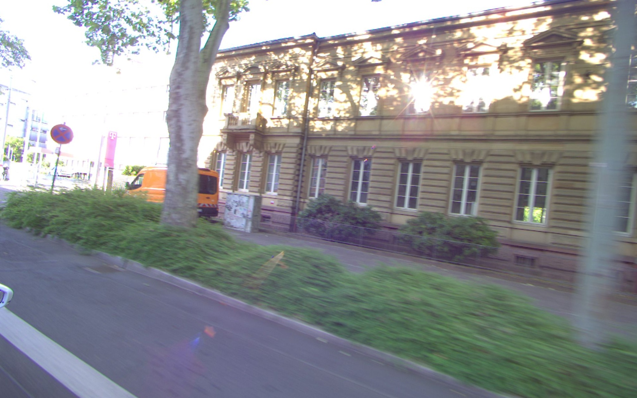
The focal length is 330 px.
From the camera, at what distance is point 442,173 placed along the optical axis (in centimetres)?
1448

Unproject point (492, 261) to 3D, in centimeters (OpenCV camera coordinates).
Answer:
(704, 211, 1335)

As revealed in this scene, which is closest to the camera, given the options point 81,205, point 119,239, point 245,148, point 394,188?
point 119,239

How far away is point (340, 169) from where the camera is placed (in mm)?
16987

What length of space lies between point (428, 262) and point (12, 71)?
170ft

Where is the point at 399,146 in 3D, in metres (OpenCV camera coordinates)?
(3.80, -2.80, 15.61)

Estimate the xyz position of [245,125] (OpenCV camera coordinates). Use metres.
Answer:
(-4.32, -4.60, 19.00)

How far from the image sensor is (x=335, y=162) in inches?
677

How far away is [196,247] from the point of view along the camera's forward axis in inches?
235

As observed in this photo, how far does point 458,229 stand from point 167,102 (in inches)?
374

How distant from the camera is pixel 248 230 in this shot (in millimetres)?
14266

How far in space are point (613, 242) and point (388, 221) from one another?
40.9 feet

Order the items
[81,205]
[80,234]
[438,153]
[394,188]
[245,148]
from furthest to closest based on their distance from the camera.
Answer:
[245,148]
[394,188]
[438,153]
[81,205]
[80,234]

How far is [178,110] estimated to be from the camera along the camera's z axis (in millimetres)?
6782

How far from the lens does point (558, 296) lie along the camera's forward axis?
8.47 meters

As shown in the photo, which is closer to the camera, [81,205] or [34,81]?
[81,205]

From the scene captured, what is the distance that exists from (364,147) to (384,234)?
4278mm

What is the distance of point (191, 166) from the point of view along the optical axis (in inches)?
267

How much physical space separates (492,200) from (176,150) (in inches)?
478

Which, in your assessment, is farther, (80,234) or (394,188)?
(394,188)

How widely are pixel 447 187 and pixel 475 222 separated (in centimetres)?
332

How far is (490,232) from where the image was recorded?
436 inches
